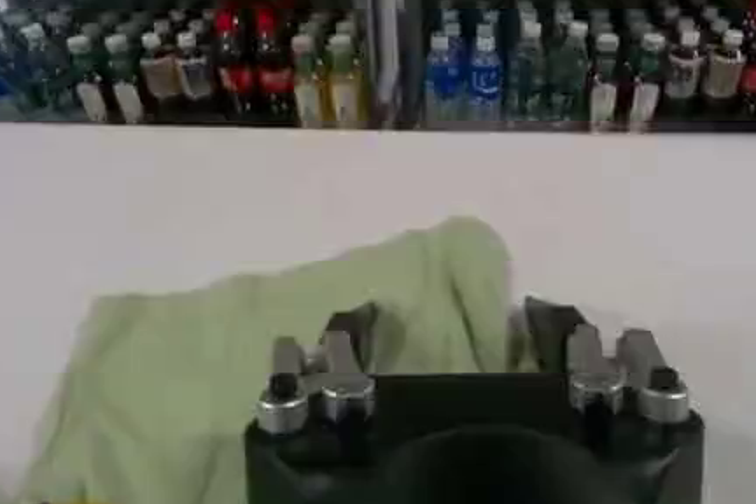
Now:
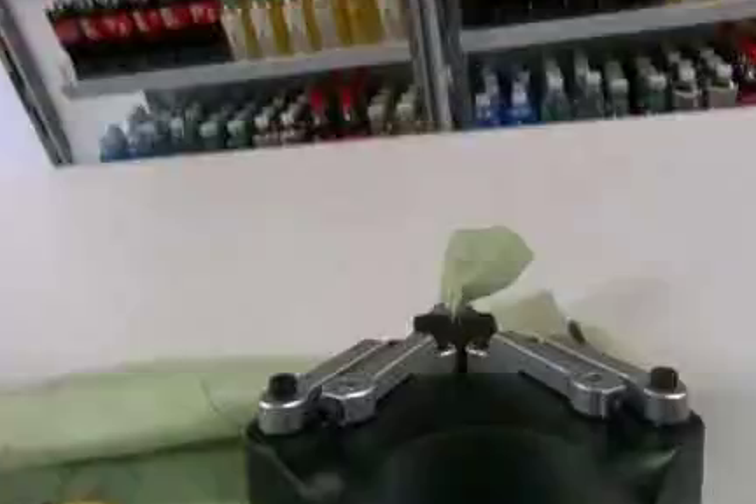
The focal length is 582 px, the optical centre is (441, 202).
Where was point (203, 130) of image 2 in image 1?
[72, 44]
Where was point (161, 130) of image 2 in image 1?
[13, 38]
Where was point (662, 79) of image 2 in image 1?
[659, 39]
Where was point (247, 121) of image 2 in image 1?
[133, 38]
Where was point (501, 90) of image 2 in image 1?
[463, 31]
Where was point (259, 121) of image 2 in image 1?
[149, 40]
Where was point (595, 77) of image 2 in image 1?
[580, 28]
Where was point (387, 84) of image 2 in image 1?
[319, 6]
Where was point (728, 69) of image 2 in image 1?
[738, 36]
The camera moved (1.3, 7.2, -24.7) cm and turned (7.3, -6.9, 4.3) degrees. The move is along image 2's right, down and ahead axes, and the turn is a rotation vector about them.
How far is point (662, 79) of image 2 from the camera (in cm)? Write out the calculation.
Same point in image 1: (659, 39)
Lens distortion: small
With the camera's turn undone = (659, 39) rotated by (-7.3, 6.9, -4.3) degrees = (724, 92)
Disparity in x = 724 − 662 = 62 px
Pixels from centre = 724 − 441 = 283 px
Depth = (focal length × move right − pixels from centre × move ahead) / disparity = (582 × 1.3 − 283 × (-24.7)) / 62 = (756.6 − (-6990.1)) / 62 = 7746.7 / 62 = 124.9 cm
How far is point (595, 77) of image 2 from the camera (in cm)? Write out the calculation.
Same point in image 1: (580, 28)
Lens distortion: small
With the camera's turn undone = (580, 28) rotated by (-7.3, 6.9, -4.3) degrees = (640, 89)
Disparity in x = 640 − 595 = 45 px
Pixels from centre = 640 − 441 = 199 px
Depth = (focal length × move right − pixels from centre × move ahead) / disparity = (582 × 1.3 − 199 × (-24.7)) / 45 = (756.6 − (-4915.3)) / 45 = 5671.9 / 45 = 126.0 cm
